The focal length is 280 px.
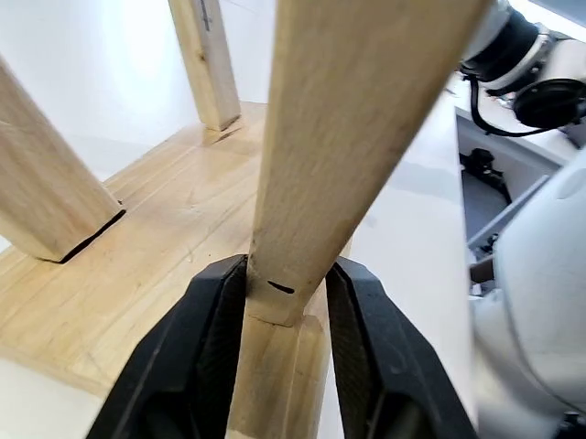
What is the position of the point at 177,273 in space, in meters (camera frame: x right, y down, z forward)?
(-0.052, 0.015, 0.124)

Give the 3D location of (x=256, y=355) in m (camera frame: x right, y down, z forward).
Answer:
(-0.014, 0.045, 0.107)

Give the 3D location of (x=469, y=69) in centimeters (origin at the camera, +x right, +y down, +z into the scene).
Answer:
(17.9, -17.3, 28.2)

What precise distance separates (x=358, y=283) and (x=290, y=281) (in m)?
0.021

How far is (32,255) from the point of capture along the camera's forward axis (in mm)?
123

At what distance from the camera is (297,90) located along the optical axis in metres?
0.046

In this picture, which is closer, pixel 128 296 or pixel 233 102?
pixel 128 296

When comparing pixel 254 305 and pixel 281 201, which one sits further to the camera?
pixel 254 305

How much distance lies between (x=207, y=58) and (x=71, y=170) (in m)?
0.118

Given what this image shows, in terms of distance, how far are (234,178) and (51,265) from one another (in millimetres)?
99

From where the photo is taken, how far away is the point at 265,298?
9.8cm

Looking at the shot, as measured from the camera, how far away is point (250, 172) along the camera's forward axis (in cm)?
18.0

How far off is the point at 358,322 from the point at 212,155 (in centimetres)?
16.1

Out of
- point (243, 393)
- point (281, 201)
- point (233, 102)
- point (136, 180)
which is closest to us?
point (281, 201)

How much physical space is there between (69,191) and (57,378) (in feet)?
0.252

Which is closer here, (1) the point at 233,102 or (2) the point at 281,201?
(2) the point at 281,201

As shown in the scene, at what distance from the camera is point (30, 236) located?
0.118m

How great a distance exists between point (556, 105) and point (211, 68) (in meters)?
0.305

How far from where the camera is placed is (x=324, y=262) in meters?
0.073

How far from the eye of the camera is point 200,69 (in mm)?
189

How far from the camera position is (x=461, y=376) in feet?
0.585

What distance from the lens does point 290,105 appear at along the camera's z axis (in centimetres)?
4.7

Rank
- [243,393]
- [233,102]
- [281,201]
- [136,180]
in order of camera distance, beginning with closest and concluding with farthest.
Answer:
[281,201]
[243,393]
[136,180]
[233,102]
